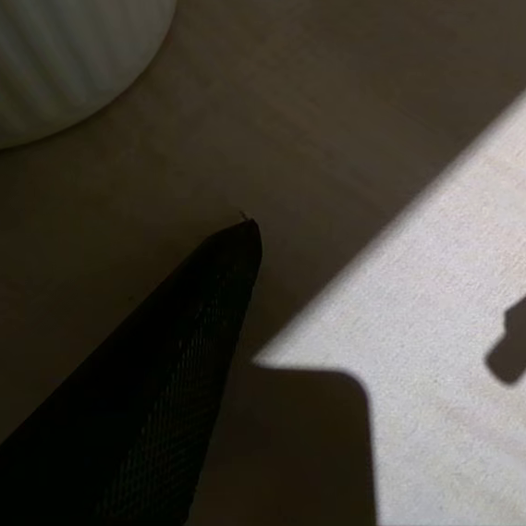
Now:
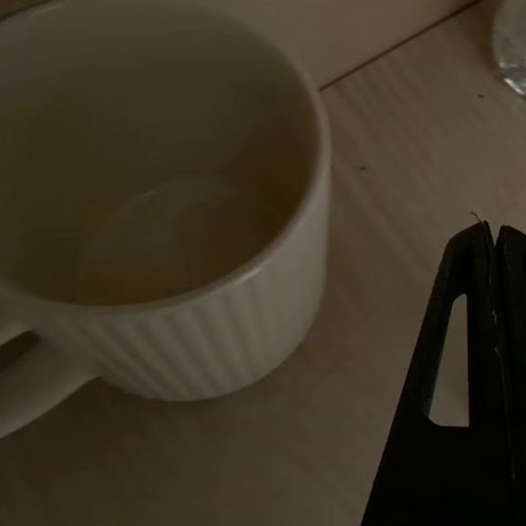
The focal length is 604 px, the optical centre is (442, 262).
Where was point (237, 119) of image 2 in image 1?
out of view
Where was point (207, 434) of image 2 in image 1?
[14, 218]
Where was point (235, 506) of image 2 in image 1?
[69, 320]
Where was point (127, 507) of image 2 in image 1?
out of view
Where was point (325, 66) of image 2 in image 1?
out of view
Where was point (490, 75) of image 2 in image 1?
out of view
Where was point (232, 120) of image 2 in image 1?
out of view
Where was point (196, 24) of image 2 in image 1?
out of view
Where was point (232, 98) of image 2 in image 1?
out of view
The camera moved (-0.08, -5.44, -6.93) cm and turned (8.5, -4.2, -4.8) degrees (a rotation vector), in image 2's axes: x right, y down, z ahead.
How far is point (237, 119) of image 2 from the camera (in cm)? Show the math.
Match in image 1: out of view, so can't triangulate
Depth ≈ 19.2 cm
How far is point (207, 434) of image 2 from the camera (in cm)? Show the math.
Match in image 1: (14, 218)
Lens distortion: too large to triangulate
Depth ≈ 19.9 cm
